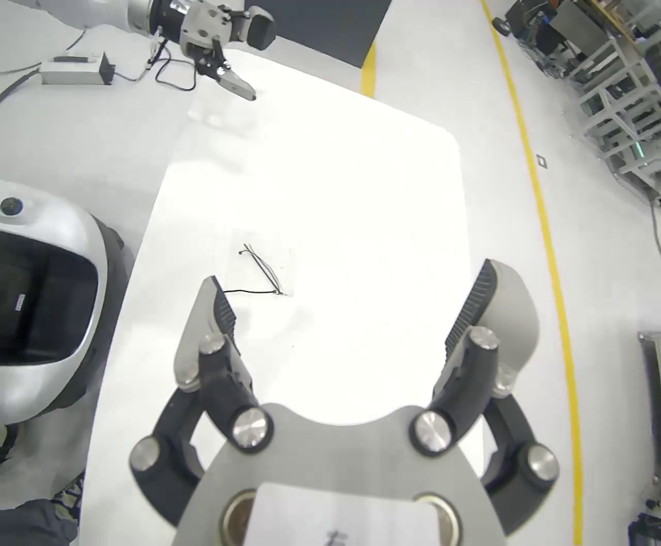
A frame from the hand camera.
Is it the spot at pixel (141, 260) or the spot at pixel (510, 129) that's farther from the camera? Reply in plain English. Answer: The spot at pixel (510, 129).
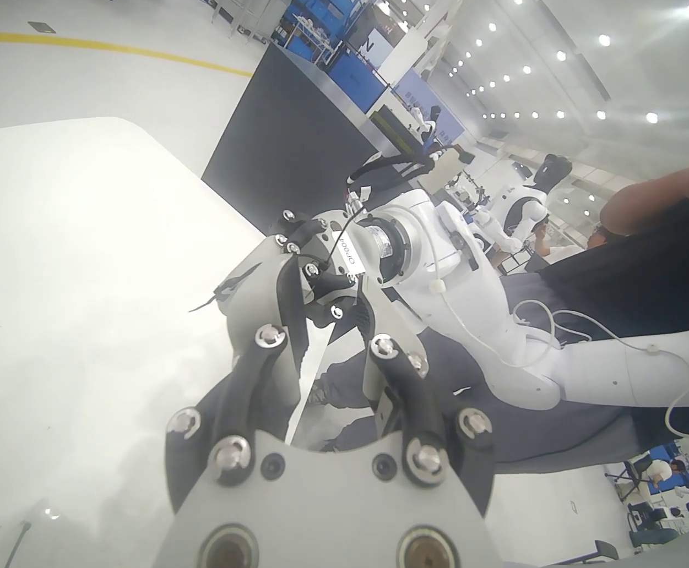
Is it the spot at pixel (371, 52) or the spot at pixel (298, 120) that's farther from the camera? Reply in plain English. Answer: The spot at pixel (371, 52).
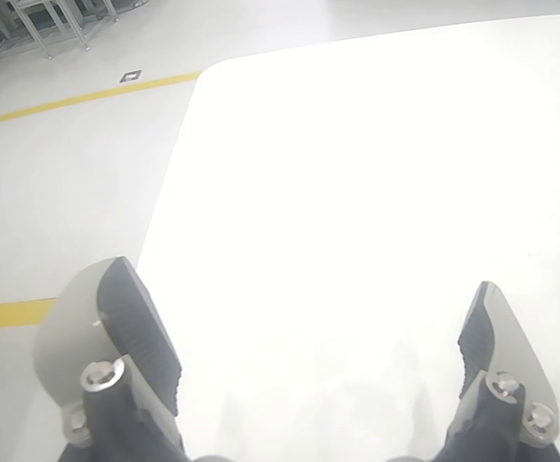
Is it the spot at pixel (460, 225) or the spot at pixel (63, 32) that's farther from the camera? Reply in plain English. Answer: The spot at pixel (63, 32).
